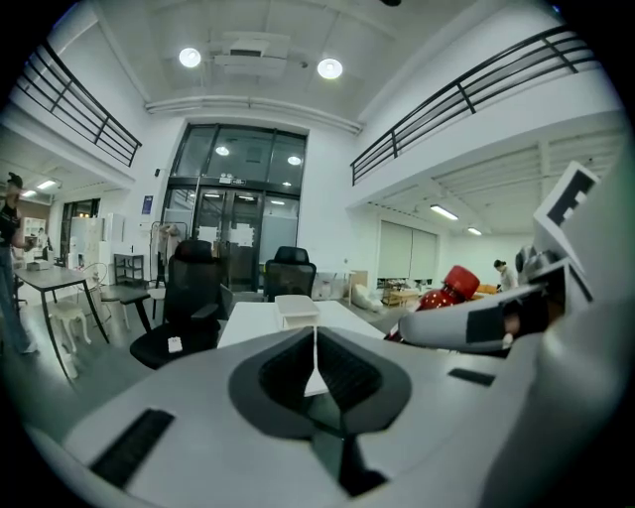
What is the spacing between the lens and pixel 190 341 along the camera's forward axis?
0.722m

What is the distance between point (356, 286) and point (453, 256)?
5.295 meters

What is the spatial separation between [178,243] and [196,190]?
128.4 centimetres

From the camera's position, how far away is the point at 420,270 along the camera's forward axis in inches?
194.73

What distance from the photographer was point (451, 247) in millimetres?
5283

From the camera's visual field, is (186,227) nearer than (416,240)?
Yes

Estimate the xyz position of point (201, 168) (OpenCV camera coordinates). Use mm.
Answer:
(-2804, -2131, 2851)

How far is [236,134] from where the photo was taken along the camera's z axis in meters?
3.084

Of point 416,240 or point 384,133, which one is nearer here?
point 384,133

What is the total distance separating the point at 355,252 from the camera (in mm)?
3909

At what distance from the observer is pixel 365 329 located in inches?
25.62

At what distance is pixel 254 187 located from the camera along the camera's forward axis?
3.232 m

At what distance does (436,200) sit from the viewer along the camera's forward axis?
2.861 m

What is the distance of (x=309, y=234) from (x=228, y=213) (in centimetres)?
194.8

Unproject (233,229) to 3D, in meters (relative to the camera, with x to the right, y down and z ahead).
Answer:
(-1.891, -0.576, 3.166)

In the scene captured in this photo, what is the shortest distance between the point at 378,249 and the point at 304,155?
3.374m

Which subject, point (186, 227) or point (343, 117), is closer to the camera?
point (186, 227)
